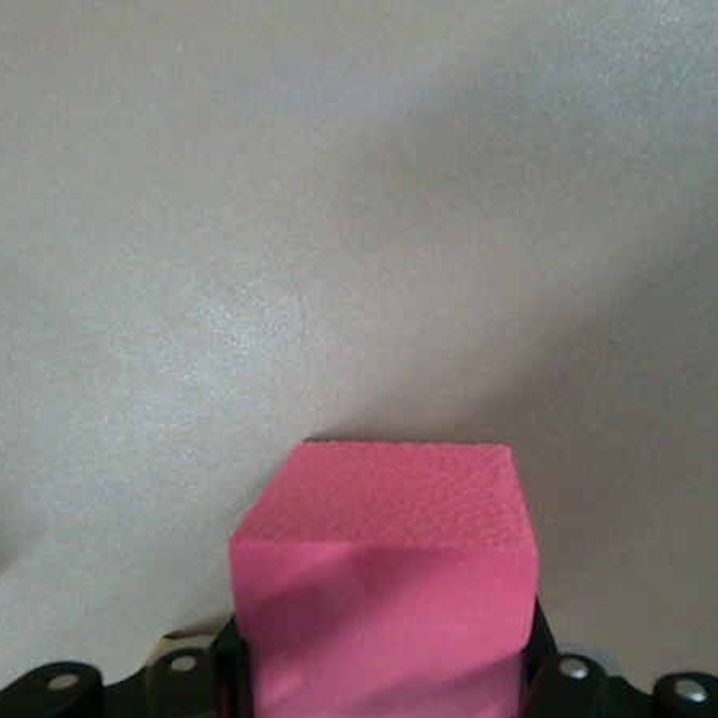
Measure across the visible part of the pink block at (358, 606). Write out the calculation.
True size ≈ 5.9 cm
Endpoints: (236, 606), (532, 606)
Apparent size = 532 - 236 = 296 px
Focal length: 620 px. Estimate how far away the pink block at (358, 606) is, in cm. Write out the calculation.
Distance = focal length × true size / apparent size = 620 × 5.9 / 296 = 12.4 cm
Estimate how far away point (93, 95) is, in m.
0.158
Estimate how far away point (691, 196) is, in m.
0.163
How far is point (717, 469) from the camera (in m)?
0.178
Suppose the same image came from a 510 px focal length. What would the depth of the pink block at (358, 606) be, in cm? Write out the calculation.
Distance = focal length × true size / apparent size = 510 × 5.9 / 296 = 10.2 cm
